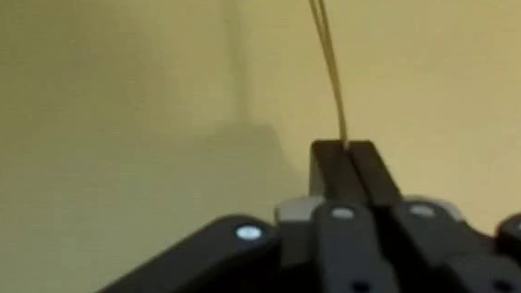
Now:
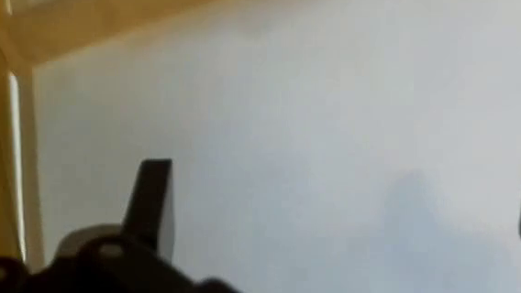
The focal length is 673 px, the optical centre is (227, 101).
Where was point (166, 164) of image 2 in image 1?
on the gripper
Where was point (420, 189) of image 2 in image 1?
out of view
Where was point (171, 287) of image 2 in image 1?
on the gripper
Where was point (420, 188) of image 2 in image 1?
out of view
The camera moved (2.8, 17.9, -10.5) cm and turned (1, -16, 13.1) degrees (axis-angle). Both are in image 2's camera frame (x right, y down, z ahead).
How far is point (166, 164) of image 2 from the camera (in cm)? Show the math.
In image 1: it moves with the camera, so can't triangulate
Estimated depth ≈ 15.3 cm
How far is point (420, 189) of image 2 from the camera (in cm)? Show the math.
In image 1: out of view, so can't triangulate
Estimated depth ≈ 22.1 cm
